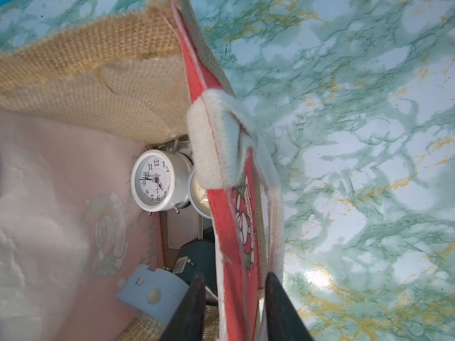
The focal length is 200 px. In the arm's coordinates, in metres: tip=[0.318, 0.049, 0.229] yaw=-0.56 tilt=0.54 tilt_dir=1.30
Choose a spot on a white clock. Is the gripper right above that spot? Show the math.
White clock: pixel (161, 170)
Spot straight below the gripper: (228, 286)
Offset right in the picture: about -0.125 m
Offset up in the picture: about 0.064 m
Picture right, in the arm's axes = (cos(yaw), sin(yaw)) = (cos(-0.56), sin(-0.56)) = (0.847, -0.531)
Picture up, in the arm's axes = (-sin(yaw), cos(yaw)) = (0.531, 0.847)
Move = offset right * picture right + offset up * picture up = -0.125 * (0.847, -0.531) + 0.064 * (0.531, 0.847) = (-0.072, 0.121) m
Target = tip + move = (0.318, 0.049) + (-0.072, 0.121) = (0.246, 0.170) m
Distance to move = sqrt((-0.072)^2 + 0.121^2) = 0.141 m
Lined up (within 0.02 m)? 0.141 >= 0.02, so no
